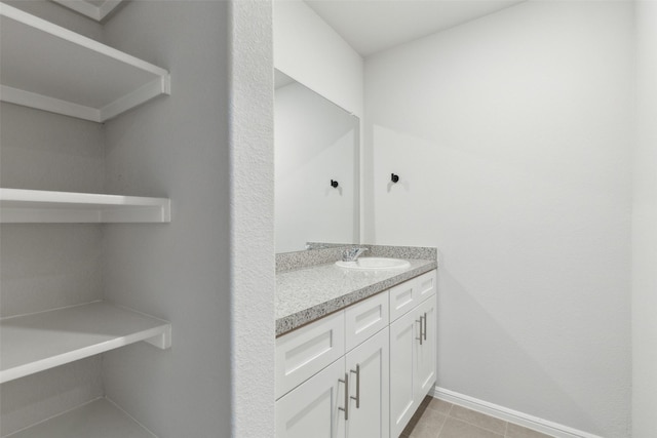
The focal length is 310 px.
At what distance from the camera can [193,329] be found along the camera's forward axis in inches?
27.2

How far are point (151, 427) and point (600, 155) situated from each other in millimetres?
2244

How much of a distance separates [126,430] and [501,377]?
1.96m

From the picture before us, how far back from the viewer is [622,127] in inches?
62.4

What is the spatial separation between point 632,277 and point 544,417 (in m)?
0.92

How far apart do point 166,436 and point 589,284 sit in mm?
2017

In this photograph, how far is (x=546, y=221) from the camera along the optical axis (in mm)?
1767

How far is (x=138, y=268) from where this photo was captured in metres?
0.82

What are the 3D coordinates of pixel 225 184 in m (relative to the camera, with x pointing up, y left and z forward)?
(0.07, 0.21, 0.63)

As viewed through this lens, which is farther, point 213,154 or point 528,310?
point 528,310

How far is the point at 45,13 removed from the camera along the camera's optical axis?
0.78 metres

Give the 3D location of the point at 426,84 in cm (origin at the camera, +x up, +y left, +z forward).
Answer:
(93, -68, 215)

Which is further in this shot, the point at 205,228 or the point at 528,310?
the point at 528,310

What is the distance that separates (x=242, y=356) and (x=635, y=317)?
73.3 inches

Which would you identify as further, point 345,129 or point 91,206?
point 345,129

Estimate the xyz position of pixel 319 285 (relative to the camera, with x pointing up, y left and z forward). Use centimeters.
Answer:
(-28, 4, 131)

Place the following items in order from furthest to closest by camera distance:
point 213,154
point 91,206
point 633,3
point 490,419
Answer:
point 490,419, point 633,3, point 91,206, point 213,154

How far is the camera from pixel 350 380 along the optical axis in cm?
117

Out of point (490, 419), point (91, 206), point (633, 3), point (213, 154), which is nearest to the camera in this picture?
point (213, 154)

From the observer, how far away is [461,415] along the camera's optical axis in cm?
190

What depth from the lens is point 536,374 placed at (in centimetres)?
179

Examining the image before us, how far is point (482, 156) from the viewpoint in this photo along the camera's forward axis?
76.6 inches

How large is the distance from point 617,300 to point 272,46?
2011 millimetres
